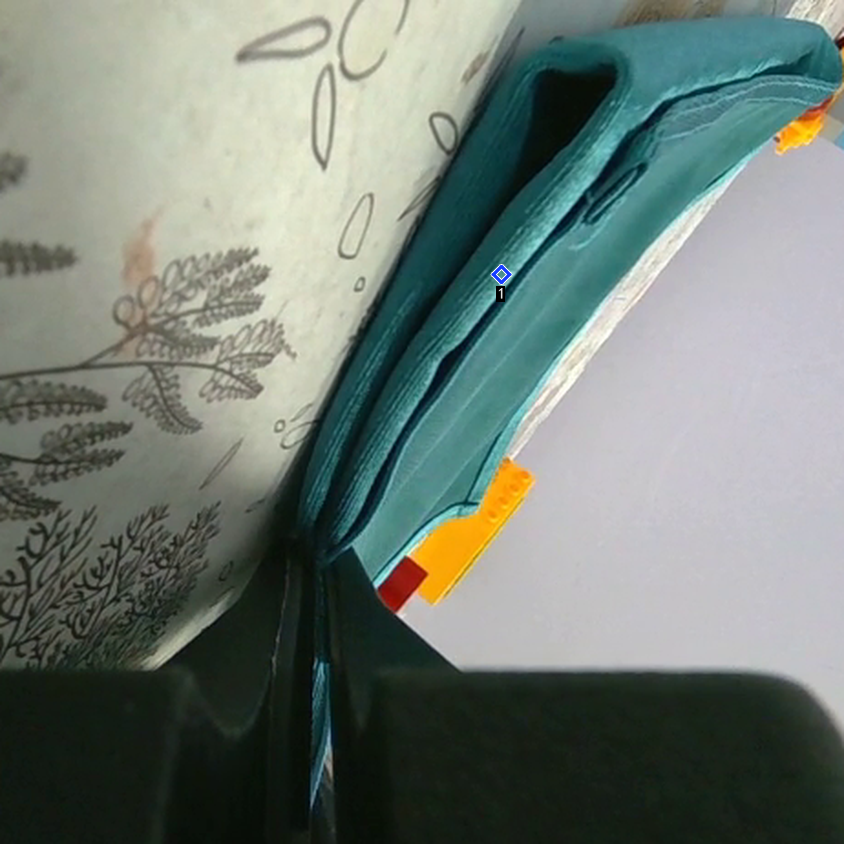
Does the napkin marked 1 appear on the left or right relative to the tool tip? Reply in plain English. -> Should be right.
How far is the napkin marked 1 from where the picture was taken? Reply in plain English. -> Roughly 0.103 m.
